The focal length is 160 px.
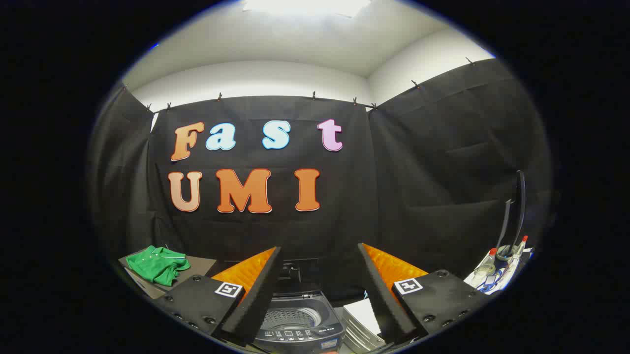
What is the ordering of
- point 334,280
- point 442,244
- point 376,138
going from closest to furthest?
point 442,244, point 334,280, point 376,138

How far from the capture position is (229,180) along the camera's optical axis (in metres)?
1.02

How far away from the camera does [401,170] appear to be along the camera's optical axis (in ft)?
3.98

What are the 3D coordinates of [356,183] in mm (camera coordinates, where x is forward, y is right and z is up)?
(1298, 302, -1)

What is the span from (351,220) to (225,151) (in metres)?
1.16

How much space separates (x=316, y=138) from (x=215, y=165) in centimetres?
82.5

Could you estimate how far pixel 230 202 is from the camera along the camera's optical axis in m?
1.00

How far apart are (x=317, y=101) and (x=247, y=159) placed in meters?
0.90

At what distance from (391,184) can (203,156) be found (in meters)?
1.56

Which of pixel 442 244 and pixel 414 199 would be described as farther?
pixel 414 199

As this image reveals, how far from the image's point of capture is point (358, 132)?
1397mm

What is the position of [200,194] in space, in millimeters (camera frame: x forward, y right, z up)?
(944, -875, -92)

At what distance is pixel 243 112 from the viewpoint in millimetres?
1138

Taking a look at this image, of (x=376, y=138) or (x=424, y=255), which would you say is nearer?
(x=424, y=255)

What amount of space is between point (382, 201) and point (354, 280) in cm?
83.5

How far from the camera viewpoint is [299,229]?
109.2cm

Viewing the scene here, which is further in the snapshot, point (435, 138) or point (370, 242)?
point (370, 242)

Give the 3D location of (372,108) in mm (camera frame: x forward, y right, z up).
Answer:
(1527, 581, 938)

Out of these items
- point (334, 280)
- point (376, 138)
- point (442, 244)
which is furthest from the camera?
point (376, 138)

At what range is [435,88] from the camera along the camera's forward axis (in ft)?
2.76

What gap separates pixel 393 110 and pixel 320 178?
105.2 centimetres

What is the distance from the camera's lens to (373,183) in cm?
135.1

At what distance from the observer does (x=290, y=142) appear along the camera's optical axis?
3.941 feet
